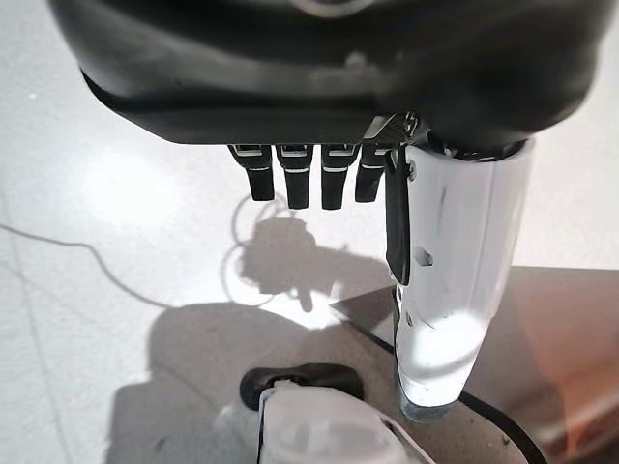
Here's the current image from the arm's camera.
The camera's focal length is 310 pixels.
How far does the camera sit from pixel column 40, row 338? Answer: Somewhere near 40.9 cm.
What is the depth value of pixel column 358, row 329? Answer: It's 46.8 cm away.
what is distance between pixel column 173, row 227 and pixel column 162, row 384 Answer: ~21.5 cm
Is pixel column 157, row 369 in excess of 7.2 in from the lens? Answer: Yes
